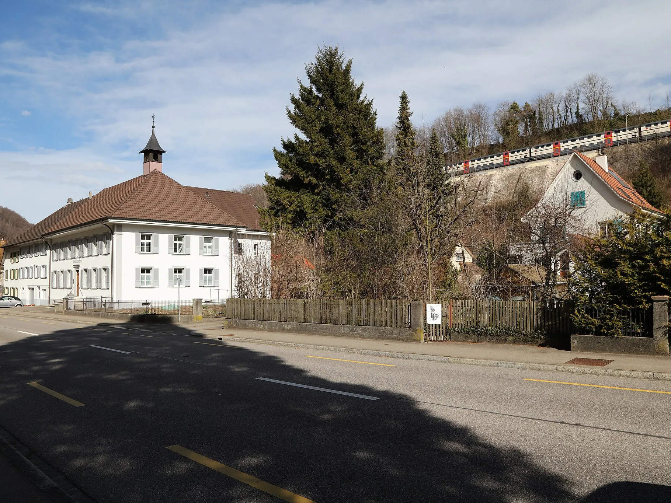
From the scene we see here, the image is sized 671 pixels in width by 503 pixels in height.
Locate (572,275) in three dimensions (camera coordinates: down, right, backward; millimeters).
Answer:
(664, 6666, -14387)

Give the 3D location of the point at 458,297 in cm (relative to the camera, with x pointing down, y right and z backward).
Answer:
(163, 434, -1815)

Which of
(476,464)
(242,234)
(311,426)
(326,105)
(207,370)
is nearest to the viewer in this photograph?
(476,464)

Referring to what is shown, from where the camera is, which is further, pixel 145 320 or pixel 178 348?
pixel 145 320

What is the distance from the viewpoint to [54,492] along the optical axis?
501cm

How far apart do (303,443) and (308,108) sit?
967 inches

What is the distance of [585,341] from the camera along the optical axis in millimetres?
13026

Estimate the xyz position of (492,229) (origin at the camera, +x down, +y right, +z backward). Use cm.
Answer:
(-96, 690, -2258)

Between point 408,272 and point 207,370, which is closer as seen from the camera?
point 207,370

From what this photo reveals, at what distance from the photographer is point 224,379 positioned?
34.5 feet

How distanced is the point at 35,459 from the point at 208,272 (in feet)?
128

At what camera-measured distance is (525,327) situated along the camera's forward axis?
14942 mm

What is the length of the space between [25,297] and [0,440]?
60740 millimetres

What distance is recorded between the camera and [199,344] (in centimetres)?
1762

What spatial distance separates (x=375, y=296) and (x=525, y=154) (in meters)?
65.1

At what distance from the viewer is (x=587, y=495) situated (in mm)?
4413

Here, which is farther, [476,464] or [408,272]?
[408,272]

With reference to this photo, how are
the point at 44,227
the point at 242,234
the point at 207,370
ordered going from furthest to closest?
1. the point at 44,227
2. the point at 242,234
3. the point at 207,370

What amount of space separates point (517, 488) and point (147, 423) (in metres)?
4.98

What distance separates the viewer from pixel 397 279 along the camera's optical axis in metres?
18.9

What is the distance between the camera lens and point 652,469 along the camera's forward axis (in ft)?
16.3

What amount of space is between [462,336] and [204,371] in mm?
8359

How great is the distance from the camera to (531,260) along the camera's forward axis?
66.0 ft
